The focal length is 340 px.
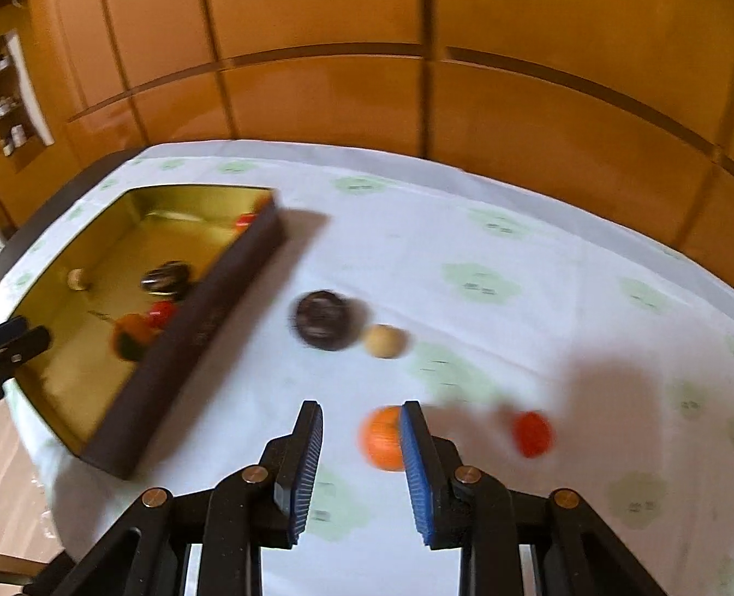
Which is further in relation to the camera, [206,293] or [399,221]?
[399,221]

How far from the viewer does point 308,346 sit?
0.245m

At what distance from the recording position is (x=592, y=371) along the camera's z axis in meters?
0.220

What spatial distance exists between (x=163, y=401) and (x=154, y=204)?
1.000ft

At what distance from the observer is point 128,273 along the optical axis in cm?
31.7

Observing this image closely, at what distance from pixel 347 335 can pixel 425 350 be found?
5.9cm

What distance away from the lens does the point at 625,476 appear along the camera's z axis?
0.531 ft

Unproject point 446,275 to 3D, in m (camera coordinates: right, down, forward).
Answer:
(0.070, -0.020, 0.290)

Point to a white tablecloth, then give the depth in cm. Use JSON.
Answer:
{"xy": [477, 246], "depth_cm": 31.4}

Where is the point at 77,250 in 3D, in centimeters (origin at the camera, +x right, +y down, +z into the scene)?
(-37.6, -7.1, 31.4)

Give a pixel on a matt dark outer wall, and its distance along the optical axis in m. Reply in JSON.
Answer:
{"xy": [192, 344], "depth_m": 0.225}

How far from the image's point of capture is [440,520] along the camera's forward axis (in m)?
0.065

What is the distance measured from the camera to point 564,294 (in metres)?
0.272

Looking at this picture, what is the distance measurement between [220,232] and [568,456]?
38.7 centimetres

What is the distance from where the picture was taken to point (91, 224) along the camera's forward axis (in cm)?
32.7

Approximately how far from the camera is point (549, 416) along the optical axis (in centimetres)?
20.1

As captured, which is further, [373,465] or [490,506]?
[373,465]

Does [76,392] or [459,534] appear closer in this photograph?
[459,534]

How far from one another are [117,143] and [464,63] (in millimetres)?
1029
